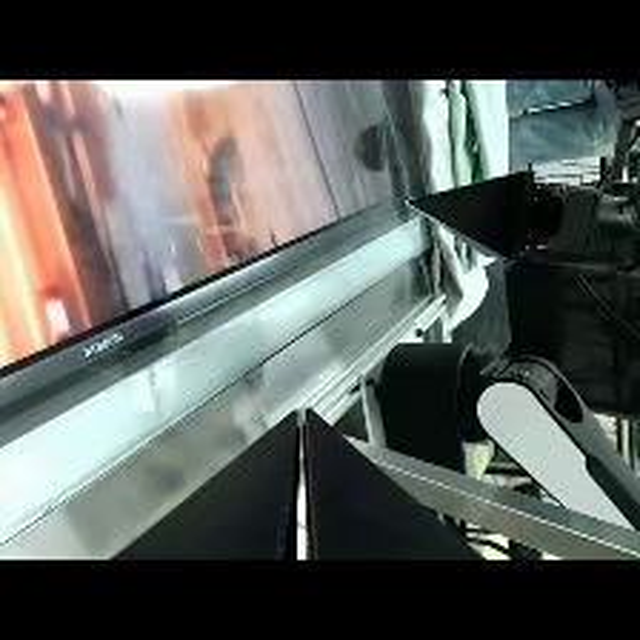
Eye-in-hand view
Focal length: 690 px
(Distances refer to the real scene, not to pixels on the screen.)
Between the point at [227, 207] and the point at [364, 150], the distance is 23.0 cm.
In the depth comparison of the point at [272, 121] and the point at [412, 104], the closer one is the point at [272, 121].
Along the camera's viewing axis, the point at [212, 461] is 43.9 cm out.
The vector from the point at [292, 164] to the point at [412, 104] has a length of 26.7 cm.
